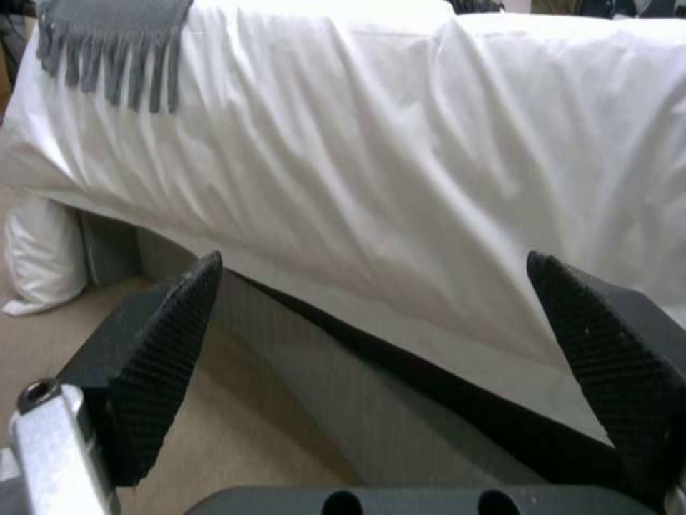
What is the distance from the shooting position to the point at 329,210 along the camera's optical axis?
1.292 feet

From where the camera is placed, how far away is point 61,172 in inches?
28.08

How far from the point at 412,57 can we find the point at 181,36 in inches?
13.54

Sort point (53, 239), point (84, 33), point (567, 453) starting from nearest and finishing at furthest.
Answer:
point (567, 453)
point (84, 33)
point (53, 239)

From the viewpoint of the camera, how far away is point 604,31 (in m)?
0.291

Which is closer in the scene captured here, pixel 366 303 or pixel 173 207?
pixel 366 303

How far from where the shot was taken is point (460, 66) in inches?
13.16

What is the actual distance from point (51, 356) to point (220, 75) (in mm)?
620

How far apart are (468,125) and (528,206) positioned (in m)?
0.079

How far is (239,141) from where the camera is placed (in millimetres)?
448

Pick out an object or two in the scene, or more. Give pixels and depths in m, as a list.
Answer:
- white bedsheet (399, 164): 0.353 m

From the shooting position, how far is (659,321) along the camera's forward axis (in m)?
0.081

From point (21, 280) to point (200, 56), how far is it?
688 mm

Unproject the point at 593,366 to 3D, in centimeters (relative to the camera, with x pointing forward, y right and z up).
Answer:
(9.1, 6.4, -2.2)

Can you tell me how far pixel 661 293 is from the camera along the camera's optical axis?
0.254 metres

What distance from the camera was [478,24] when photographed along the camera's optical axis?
13.14 inches

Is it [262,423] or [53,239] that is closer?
[262,423]

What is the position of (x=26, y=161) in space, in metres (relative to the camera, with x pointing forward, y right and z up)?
(0.735, -0.679, 0.150)
